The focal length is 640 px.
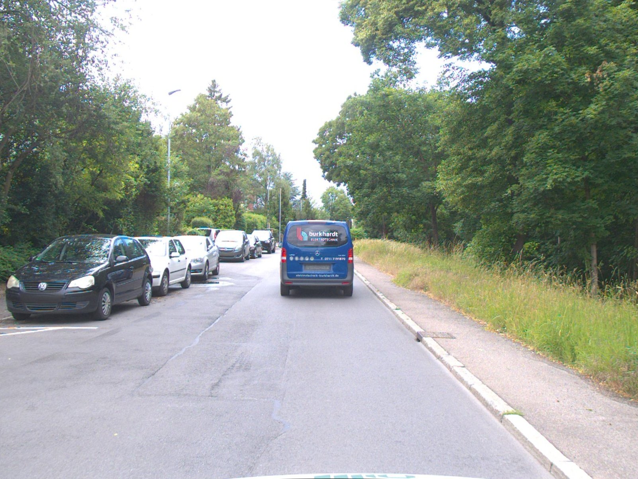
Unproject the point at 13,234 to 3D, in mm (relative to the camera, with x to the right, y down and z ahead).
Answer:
(-8441, -121, 17972)

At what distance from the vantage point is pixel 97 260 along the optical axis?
11.7 metres

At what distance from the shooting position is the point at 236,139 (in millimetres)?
66596

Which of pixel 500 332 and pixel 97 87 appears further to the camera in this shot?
pixel 97 87

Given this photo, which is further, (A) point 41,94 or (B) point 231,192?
(B) point 231,192

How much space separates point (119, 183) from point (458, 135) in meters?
10.8

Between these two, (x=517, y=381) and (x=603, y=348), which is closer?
(x=517, y=381)

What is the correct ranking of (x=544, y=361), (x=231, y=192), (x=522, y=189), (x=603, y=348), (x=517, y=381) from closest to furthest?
1. (x=517, y=381)
2. (x=603, y=348)
3. (x=544, y=361)
4. (x=522, y=189)
5. (x=231, y=192)

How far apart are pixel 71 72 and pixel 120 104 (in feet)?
11.9

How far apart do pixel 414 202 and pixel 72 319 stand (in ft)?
83.0

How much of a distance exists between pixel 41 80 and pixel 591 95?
13.7 metres

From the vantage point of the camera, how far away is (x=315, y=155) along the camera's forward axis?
254 ft

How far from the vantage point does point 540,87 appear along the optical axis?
16571 mm

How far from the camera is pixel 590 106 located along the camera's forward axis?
15.0m

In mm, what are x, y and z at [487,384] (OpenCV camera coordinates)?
(1671, 1377, 6376)

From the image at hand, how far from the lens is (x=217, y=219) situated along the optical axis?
204 feet

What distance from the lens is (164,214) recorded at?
1296 inches

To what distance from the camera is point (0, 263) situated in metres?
14.8

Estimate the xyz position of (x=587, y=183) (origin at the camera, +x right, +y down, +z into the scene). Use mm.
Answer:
(7204, -1432, 17127)

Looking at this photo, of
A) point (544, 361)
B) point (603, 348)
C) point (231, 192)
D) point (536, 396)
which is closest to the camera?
point (536, 396)

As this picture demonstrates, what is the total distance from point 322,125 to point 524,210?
62.8 m

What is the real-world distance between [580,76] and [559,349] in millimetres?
9247

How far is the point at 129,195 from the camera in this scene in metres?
23.3
